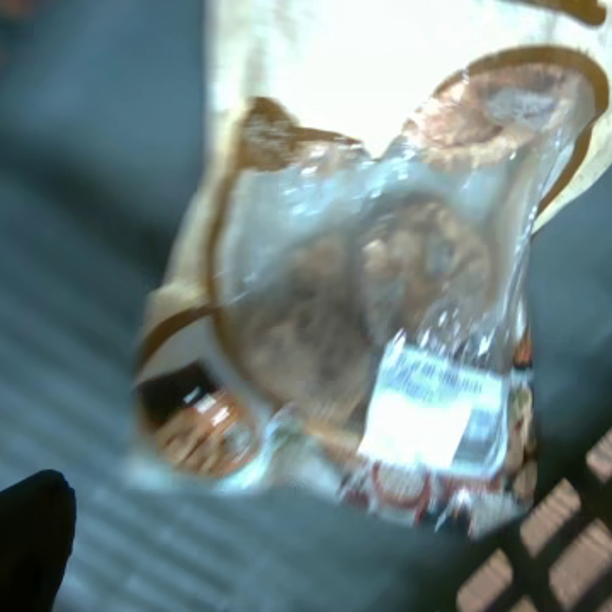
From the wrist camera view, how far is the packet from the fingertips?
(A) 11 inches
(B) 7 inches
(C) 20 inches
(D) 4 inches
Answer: (D) 4 inches
